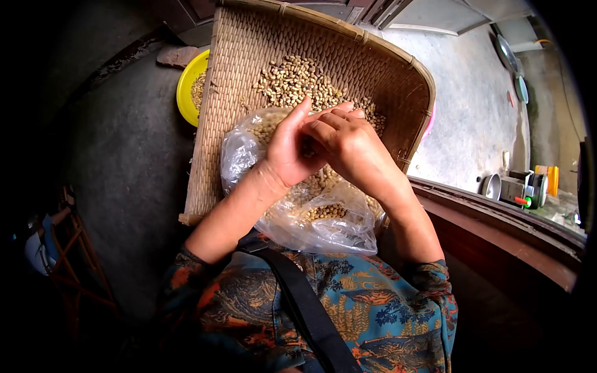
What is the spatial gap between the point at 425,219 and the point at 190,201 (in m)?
0.421

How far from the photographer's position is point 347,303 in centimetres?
17.9

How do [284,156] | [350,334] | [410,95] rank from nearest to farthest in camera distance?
[350,334], [284,156], [410,95]

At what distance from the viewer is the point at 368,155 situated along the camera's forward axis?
0.198 m

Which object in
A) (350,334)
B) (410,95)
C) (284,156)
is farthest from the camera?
(410,95)

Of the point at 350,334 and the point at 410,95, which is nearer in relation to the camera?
the point at 350,334

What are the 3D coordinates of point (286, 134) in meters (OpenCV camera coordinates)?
(-0.017, -0.066, 0.238)

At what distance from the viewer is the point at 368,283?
0.190 m

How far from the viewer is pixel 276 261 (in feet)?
0.696

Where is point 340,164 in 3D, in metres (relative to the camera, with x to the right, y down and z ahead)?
(0.043, -0.023, 0.203)

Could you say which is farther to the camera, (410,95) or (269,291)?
(410,95)

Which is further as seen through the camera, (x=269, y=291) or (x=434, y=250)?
(x=434, y=250)

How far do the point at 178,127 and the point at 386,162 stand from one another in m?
0.927

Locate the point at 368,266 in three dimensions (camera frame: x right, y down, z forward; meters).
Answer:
(0.087, 0.104, 0.221)

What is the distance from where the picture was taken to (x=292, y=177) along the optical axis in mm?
258

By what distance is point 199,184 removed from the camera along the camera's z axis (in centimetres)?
34.8

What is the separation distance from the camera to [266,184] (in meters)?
0.255

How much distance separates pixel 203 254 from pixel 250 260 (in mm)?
94

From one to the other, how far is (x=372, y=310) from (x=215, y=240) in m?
0.229

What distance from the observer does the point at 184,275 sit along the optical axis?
0.214m

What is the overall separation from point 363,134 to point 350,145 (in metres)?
0.022

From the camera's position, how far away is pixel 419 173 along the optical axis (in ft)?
3.235

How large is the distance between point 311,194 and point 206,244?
0.189 metres
